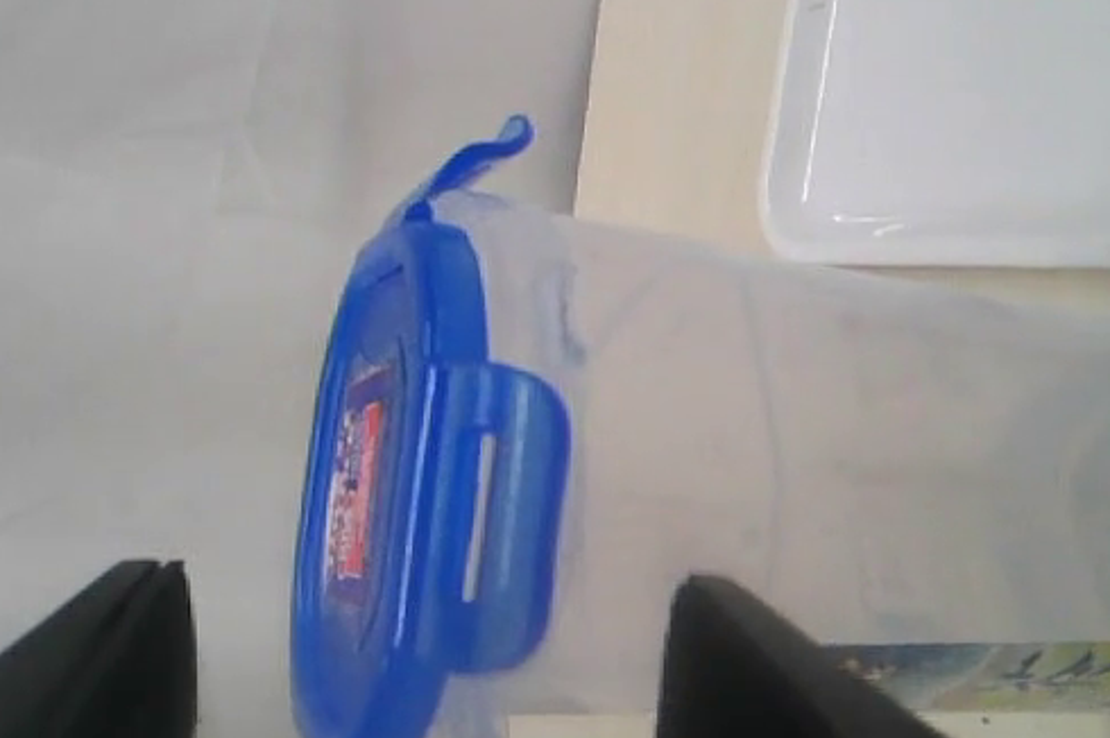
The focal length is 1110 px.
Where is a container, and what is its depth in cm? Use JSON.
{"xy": [932, 501], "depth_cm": 15.5}
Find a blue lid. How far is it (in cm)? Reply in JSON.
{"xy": [440, 444], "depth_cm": 12.4}
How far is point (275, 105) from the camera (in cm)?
56.3
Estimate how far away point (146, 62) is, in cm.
54.7
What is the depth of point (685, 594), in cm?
11.2
